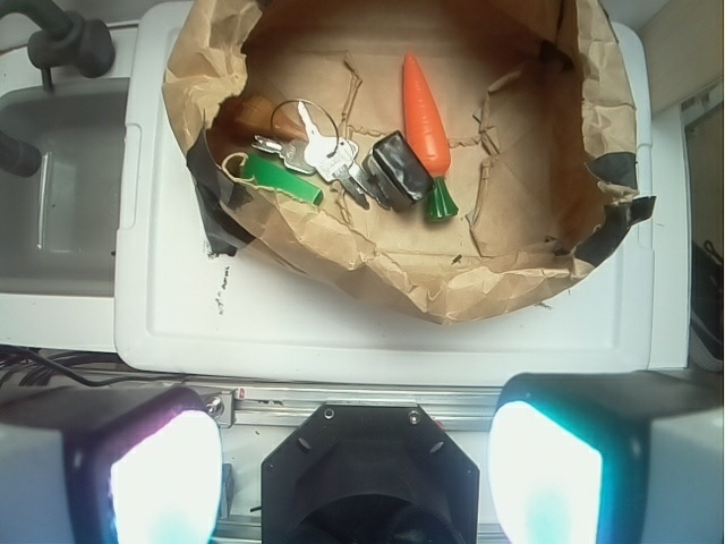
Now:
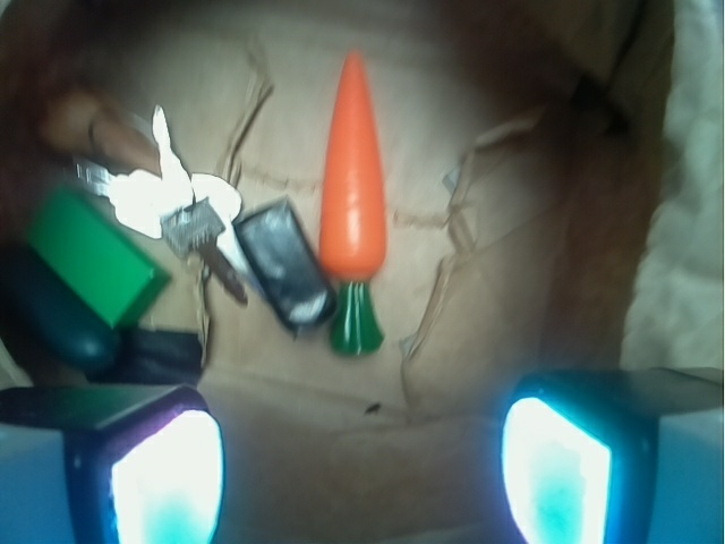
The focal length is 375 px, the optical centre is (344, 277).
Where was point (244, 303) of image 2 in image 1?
[366, 207]
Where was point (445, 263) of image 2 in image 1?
[484, 163]
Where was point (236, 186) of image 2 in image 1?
[351, 139]
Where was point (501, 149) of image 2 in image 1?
[504, 91]
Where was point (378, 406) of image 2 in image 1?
[460, 257]
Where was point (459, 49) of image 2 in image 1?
[467, 40]
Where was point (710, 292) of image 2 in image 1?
[609, 110]
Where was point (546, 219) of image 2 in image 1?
[538, 128]
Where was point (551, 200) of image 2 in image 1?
[538, 116]
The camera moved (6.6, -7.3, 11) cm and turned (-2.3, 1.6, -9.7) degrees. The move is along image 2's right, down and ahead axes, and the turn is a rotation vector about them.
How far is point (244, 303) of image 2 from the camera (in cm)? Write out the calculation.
Same point in image 1: (366, 207)
Lens distortion: small
Corrected for the turn = (366, 207) rotated by (2.3, -1.6, 9.7) degrees = (369, 195)
Disparity in x = 369 - 244 = 125 px
Pixels from centre = 369 - 344 = 25 px
Depth = (focal length · move right - pixels from centre · move ahead) / disparity = (375 · 6.6 - 25 · 11) / 125 = (2475 - 275) / 125 = 2200 / 125 = 17.6 cm
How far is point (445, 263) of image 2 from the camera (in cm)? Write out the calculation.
Same point in image 1: (484, 163)
Lens distortion: small
Corrected for the turn = (484, 163) rotated by (2.3, -1.6, 9.7) degrees = (492, 172)
Disparity in y = 172 - 263 = -91 px
Pixels from centre = 172 - 277 = -105 px
Depth = (focal length · move down - pixels from centre · move ahead) / disparity = (375 · (-7.3) - (-105) · 11) / (-91) = (-2737.5 - (-1155)) / (-91) = -1582.5 / (-91) = 17.4 cm
